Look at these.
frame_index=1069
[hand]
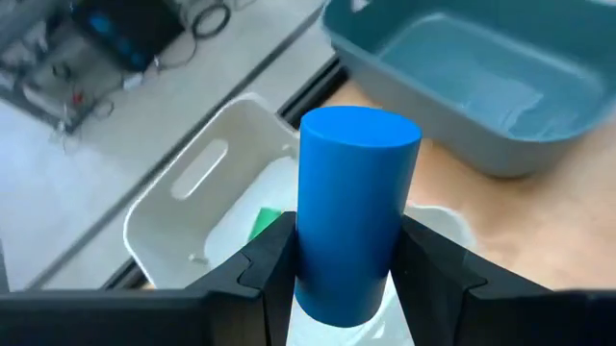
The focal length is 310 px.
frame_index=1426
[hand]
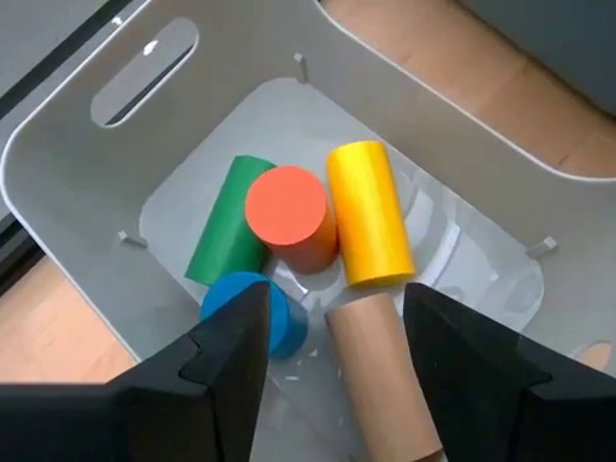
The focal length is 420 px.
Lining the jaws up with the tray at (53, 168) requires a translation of 10.9 cm to the left and 2.4 cm up.
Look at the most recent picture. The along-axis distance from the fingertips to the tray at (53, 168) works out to 6.9 cm.
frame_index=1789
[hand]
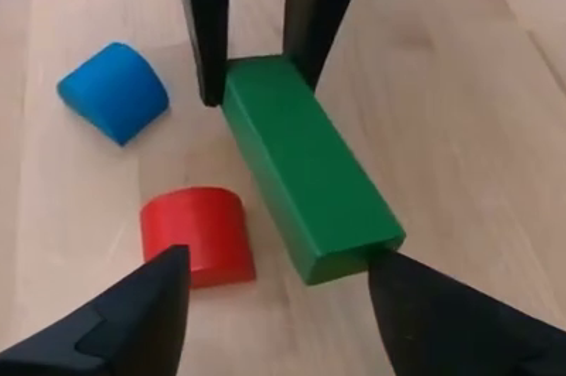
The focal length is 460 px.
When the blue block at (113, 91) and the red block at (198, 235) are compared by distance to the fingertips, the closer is the red block.
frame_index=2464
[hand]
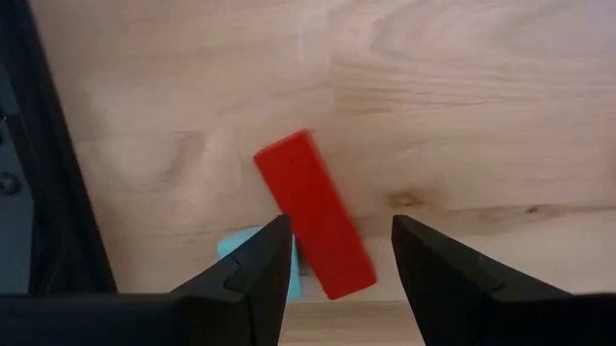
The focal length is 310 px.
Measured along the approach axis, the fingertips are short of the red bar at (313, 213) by 2.7 cm.
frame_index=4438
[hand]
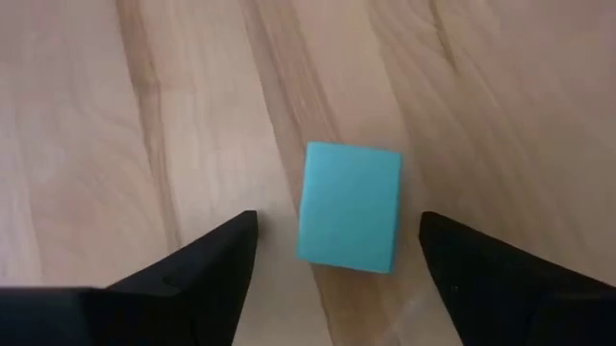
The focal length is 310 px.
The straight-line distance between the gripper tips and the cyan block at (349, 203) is 2.0 cm.
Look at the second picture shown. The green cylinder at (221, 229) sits 9.0 cm from the gripper's fingertips.
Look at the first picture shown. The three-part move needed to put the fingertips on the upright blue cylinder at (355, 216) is 0.1 cm to the right, 1.9 cm up and 2.6 cm back.
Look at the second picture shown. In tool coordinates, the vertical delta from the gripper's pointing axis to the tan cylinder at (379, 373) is 4.7 cm down.
